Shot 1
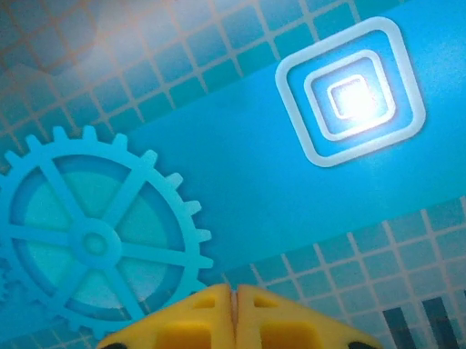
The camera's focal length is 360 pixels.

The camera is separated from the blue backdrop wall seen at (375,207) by 36.0 centimetres.
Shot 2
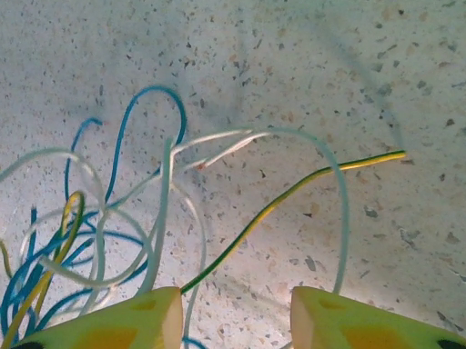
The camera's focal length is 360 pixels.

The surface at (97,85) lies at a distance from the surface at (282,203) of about 12.3 centimetres.
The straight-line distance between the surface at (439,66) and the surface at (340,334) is 7.1 centimetres.
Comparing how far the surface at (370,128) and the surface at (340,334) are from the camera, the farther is the surface at (370,128).
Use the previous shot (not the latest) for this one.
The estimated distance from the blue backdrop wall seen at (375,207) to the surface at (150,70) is 26.3 centimetres.
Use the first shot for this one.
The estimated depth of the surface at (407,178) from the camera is 34.5 centimetres.
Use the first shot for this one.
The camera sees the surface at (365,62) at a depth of 31.8 centimetres.
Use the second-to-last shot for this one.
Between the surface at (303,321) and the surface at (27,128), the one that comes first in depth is the surface at (303,321).
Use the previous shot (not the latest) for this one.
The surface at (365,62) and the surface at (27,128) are 35.7 centimetres apart.
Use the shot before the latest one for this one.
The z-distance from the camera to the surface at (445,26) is 29.8 centimetres.
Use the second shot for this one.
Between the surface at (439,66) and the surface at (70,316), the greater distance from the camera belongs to the surface at (70,316).
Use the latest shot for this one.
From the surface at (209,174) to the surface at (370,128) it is 6.4 centimetres.
